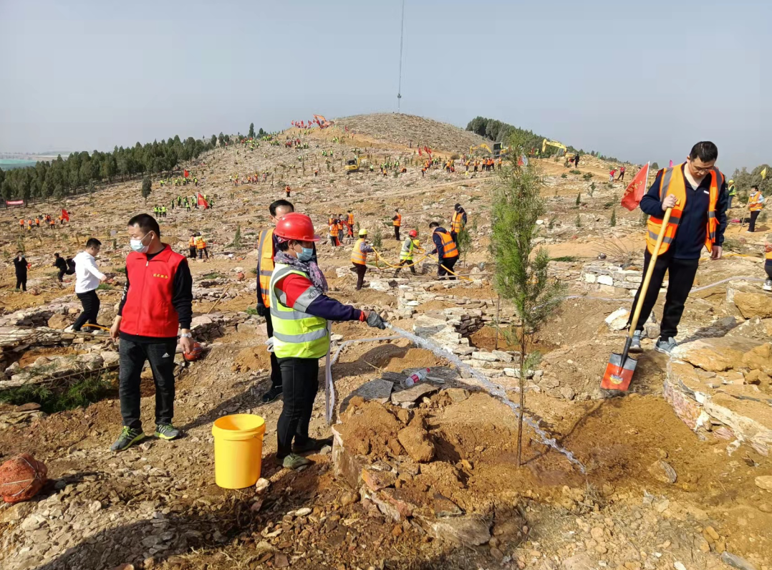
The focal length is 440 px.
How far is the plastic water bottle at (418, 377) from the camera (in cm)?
479.5
